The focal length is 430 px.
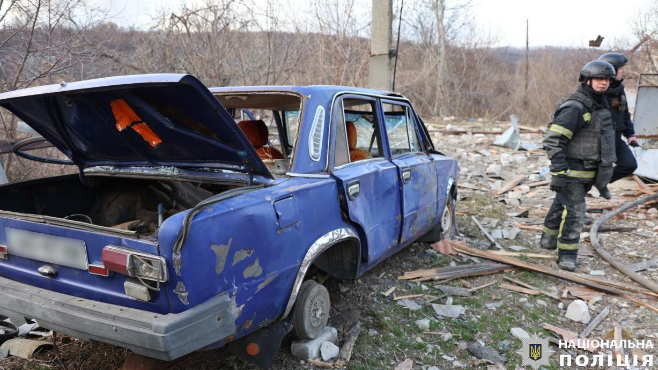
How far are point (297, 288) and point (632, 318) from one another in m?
3.06

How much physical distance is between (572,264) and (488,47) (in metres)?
18.8

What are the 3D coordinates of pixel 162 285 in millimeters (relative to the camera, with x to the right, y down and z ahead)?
(-762, 459, 1999)

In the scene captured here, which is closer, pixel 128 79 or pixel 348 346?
pixel 128 79

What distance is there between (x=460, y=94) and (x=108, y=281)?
19.9 m

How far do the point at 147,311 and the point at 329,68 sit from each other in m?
9.05

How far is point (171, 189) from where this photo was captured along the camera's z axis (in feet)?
10.9

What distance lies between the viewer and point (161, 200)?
135 inches

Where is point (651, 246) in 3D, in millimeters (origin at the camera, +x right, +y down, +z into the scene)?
(4044, 777, 5406)

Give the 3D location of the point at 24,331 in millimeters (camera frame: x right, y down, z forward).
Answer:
(-2267, 1088, 3254)

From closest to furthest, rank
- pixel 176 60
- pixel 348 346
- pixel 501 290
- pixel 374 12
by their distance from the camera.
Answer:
pixel 348 346 → pixel 501 290 → pixel 374 12 → pixel 176 60

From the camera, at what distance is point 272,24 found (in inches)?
366

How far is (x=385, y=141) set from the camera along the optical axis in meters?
3.78

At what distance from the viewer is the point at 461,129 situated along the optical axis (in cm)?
1376

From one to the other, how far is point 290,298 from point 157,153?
4.33 feet

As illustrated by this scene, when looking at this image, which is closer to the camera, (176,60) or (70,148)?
(70,148)

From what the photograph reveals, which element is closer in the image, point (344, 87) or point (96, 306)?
point (96, 306)

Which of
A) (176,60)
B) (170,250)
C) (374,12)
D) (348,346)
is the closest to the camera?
(170,250)

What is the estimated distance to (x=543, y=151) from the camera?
34.6ft

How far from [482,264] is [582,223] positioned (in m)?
1.20

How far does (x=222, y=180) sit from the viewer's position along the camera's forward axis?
2.69 m

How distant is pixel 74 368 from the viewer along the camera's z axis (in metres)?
2.77

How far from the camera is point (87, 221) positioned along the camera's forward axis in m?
3.27
